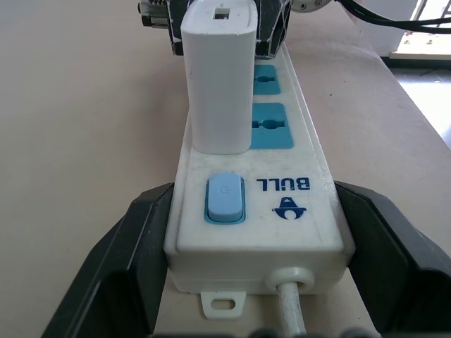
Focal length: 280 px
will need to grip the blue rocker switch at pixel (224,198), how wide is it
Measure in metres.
0.012 m.
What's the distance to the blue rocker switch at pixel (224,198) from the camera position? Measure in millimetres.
90 mm.
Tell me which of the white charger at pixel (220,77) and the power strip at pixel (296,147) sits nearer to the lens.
The white charger.
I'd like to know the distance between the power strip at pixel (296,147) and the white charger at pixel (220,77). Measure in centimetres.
4.4 cm.
